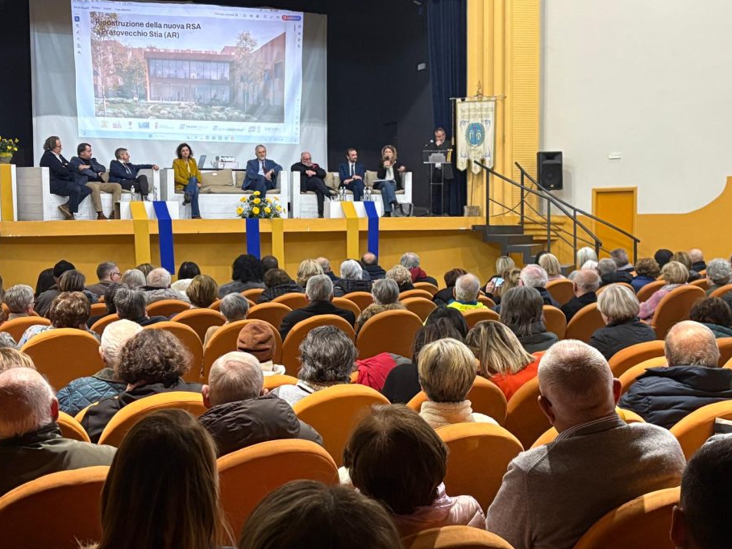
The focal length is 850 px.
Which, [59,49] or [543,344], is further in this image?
[59,49]

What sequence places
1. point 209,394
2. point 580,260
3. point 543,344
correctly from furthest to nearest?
point 580,260, point 543,344, point 209,394

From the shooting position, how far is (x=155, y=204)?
34.6 feet

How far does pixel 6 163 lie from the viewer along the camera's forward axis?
10.3 m

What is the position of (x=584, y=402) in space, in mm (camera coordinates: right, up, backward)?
(522, -307, -2030)

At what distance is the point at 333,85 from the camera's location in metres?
15.2

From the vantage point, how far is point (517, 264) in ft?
38.6

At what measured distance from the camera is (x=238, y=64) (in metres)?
13.3

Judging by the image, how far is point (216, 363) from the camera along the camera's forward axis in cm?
260

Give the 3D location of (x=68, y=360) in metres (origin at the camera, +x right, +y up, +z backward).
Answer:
(-1.47, -0.43, -4.17)

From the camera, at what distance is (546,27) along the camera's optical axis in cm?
1242

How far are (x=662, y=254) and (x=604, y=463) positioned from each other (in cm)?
764

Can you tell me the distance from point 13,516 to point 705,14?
11.5 m

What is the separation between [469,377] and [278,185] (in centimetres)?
964

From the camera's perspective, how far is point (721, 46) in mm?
11120

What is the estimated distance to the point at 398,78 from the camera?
50.1 ft

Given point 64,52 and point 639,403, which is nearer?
point 639,403

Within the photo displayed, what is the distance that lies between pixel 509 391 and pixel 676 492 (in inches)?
63.2

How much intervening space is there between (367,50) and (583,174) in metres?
5.19

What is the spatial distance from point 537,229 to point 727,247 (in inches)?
99.3

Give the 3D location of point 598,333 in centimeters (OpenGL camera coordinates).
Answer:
(118, -30, -429)

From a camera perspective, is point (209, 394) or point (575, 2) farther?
point (575, 2)

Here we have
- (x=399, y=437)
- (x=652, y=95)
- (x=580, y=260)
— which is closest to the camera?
(x=399, y=437)
